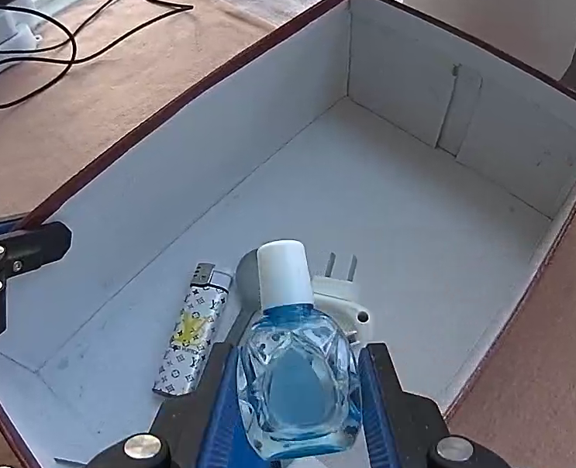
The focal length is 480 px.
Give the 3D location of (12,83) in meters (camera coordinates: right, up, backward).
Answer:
(-0.280, 0.153, -0.412)

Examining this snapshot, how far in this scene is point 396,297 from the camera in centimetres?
27.6

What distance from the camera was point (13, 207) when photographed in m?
0.328

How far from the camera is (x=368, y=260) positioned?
28.9cm

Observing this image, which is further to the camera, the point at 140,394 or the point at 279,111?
the point at 279,111

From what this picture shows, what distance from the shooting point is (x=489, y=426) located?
232mm

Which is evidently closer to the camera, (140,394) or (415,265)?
(140,394)

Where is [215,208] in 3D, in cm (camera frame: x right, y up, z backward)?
(-4.8, 1.7, -31.3)

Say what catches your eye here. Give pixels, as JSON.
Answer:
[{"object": "clear blue bottle", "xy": [296, 386]}]

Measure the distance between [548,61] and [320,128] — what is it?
188 mm

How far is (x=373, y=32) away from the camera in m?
0.299

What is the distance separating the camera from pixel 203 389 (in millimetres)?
98

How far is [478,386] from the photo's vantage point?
24.5 centimetres

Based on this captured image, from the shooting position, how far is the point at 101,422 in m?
0.241

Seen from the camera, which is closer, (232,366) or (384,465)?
(384,465)

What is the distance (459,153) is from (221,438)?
0.286 meters

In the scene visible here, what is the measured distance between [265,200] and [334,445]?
0.221 meters

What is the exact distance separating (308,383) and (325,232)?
7.70 inches
